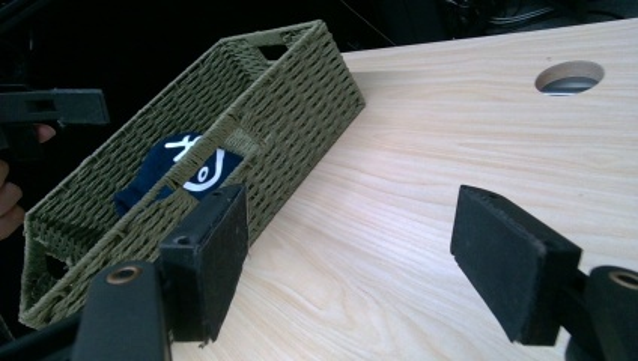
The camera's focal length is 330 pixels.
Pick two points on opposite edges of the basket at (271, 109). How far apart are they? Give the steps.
Physical size ≈ 37.9 cm
Edges: (30, 325), (337, 49)
Size in the image = √((337 − 30)² + (325 − 49)²) = 413 px
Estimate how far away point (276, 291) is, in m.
0.30
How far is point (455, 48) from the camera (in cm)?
41.5
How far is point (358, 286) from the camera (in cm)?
26.2
